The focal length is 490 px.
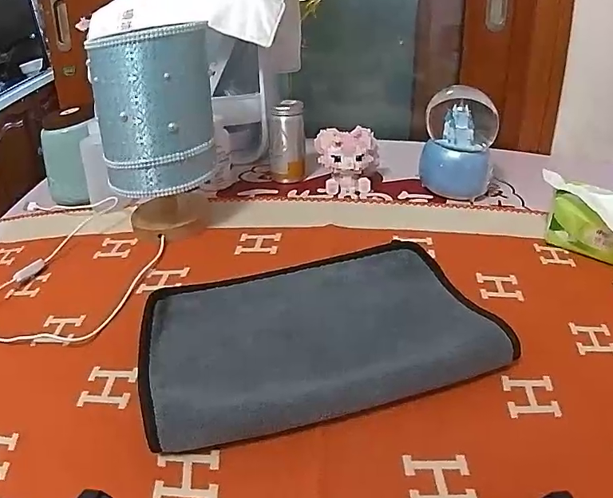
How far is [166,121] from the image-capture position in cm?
48.7

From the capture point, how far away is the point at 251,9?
2.037 feet

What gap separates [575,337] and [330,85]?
0.640 m

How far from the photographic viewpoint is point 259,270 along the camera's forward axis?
0.509m

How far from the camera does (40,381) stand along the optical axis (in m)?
0.379

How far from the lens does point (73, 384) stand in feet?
1.235

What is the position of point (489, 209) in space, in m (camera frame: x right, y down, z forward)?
(0.243, -0.060, 0.629)

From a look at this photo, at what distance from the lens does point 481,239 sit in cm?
56.2

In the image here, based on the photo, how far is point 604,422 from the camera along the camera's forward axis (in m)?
0.326

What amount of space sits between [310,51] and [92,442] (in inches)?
28.87

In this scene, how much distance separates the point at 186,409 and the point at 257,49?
0.527 metres

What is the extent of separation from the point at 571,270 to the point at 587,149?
463mm

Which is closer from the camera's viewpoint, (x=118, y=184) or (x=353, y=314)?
(x=353, y=314)

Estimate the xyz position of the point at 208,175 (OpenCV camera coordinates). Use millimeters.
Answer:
(-109, -85, 548)

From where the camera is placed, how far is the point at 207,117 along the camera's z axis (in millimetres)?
529

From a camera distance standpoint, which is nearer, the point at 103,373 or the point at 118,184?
the point at 103,373

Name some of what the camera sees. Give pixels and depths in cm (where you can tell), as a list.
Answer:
- orange patterned tablecloth (484, 423): 33.3 cm
- white cord (31, 270)
- pink toy (348, 156): 64.5 cm
- snow globe (460, 144): 63.0 cm
- green tissue pack (599, 223): 49.9 cm
- blue lamp (152, 124): 48.4 cm

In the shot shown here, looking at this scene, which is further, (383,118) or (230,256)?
(383,118)
